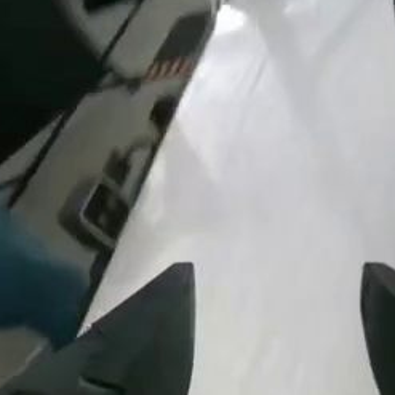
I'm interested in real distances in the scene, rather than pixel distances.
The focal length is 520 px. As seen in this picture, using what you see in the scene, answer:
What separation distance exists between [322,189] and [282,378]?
0.132m

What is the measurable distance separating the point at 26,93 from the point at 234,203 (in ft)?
7.828

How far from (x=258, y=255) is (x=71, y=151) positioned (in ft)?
6.920

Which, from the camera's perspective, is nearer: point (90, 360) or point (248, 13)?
point (90, 360)

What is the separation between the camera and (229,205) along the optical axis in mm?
383

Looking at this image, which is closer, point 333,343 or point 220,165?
point 333,343

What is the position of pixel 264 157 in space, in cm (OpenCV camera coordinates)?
(5.2, -3.1, 39.9)

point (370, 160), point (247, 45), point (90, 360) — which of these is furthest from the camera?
point (247, 45)

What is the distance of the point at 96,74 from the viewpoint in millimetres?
2657

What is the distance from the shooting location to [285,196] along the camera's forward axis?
0.363 m

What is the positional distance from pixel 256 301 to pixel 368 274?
8.74 inches

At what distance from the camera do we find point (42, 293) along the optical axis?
1.010 m

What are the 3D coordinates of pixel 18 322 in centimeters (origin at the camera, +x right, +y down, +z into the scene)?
(-33.5, 23.5, 99.7)

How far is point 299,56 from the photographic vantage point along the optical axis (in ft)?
1.528

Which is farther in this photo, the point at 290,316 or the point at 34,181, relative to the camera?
the point at 34,181

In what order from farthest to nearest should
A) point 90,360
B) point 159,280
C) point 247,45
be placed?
point 247,45 > point 159,280 > point 90,360

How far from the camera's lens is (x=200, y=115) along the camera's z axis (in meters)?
0.479

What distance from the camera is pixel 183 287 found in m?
0.091

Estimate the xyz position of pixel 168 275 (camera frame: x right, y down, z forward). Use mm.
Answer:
(-5, 14, 97)

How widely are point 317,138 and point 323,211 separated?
73mm

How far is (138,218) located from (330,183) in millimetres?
160

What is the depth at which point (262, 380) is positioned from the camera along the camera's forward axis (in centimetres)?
28.4

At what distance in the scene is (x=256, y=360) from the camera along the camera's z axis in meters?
0.293
